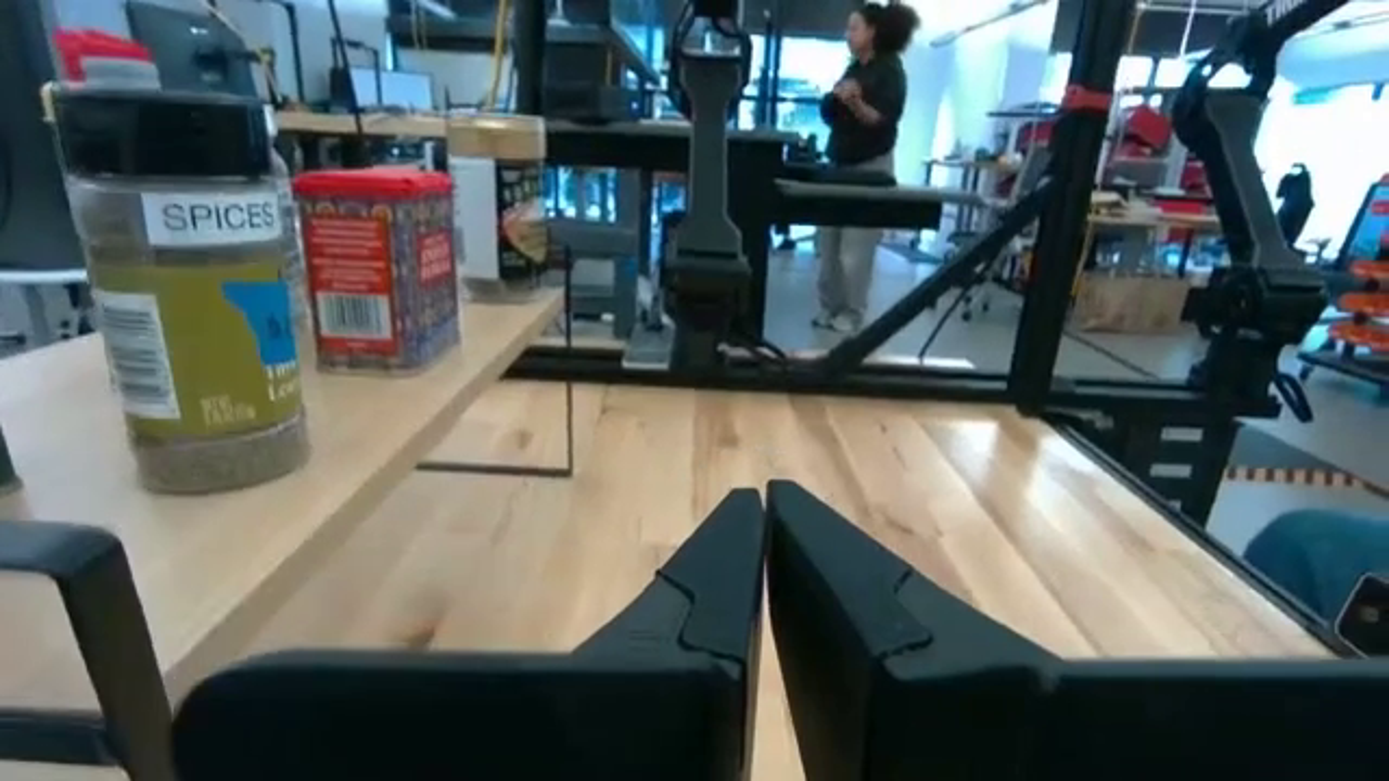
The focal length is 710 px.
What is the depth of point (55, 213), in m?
1.494
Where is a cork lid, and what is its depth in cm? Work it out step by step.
Pixel: (504, 137)
Endpoints: (447, 134), (542, 139)
Size in pixels = sqrt((542 - 447)^2 + (139 - 134)^2) = 95 px
Physical size: about 5.8 cm
Distance from the camera = focal length * physical size / size in pixels = 710 * 5.8 / 95 = 43.3 cm
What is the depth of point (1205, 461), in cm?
86.5
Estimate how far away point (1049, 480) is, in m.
0.620
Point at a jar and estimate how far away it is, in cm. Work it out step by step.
Pixel: (166, 150)
Endpoints: (156, 93), (222, 489)
Size in pixels = sqrt((222 - 156)^2 + (489 - 93)^2) = 401 px
Physical size: about 10.6 cm
Distance from the camera = focal length * physical size / size in pixels = 710 * 10.6 / 401 = 18.8 cm
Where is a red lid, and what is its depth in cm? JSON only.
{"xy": [370, 183], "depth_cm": 28.3}
